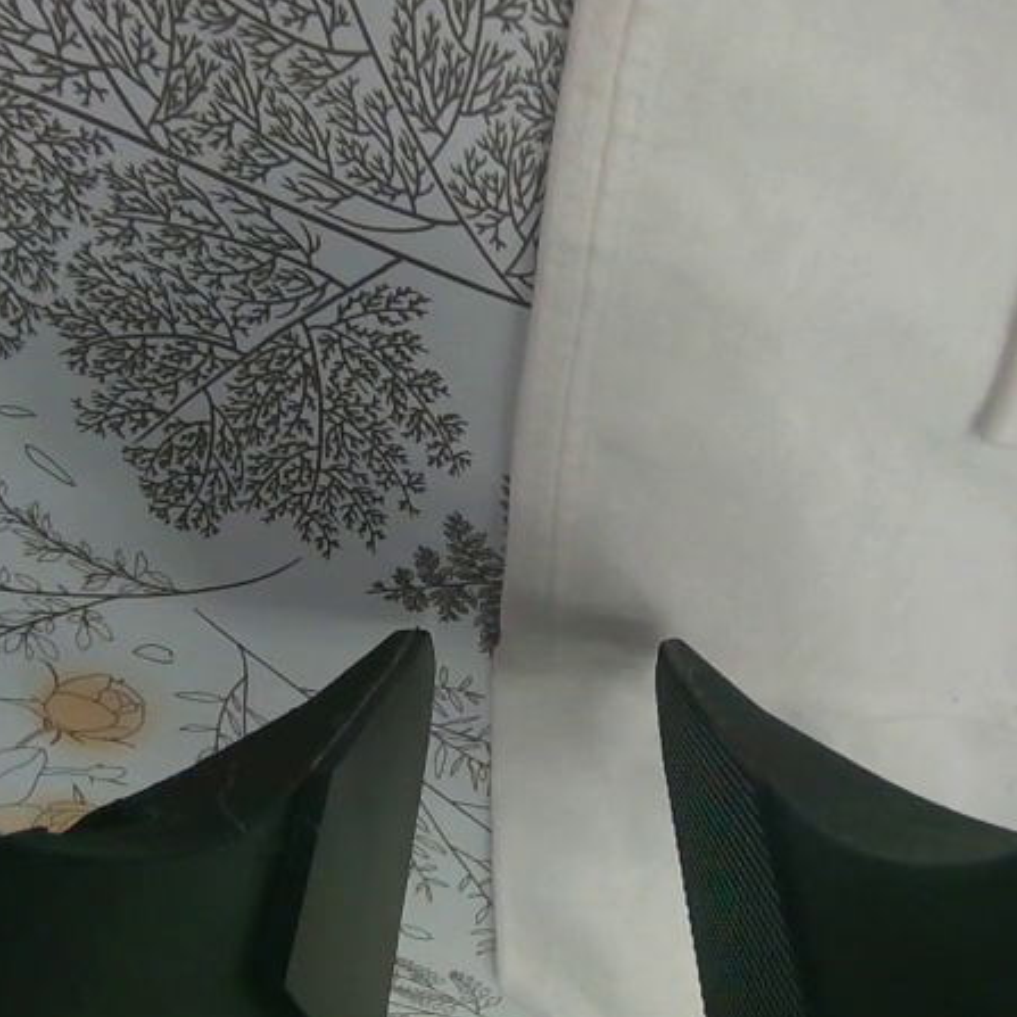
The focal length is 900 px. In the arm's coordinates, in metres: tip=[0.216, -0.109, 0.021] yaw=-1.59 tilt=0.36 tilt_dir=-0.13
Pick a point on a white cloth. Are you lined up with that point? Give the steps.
White cloth: pixel (822, 199)
Where the gripper would land: (534, 621)
Gap right in the image ≈ 0.040 m
Gap up in the image ≈ 0.072 m
Image right, in the arm's axes = (cos(yaw), sin(yaw)) = (cos(-1.59), sin(-1.59)) = (-0.019, -1.000)
Image up, in the arm's axes = (-sin(yaw), cos(yaw)) = (1.000, -0.019)
Move = gap right · image right + gap up · image up = 0.040 · (-0.019, -1.000) + 0.072 · (1.000, -0.019) = (0.071, -0.041) m
Target = tip + move = (0.216, -0.109) + (0.071, -0.041) = (0.287, -0.150) m
Distance to move = √(0.071² + (-0.041)²) = 0.082 m
Lined up (within 0.02 m)? 0.082 ≥ 0.02, so no
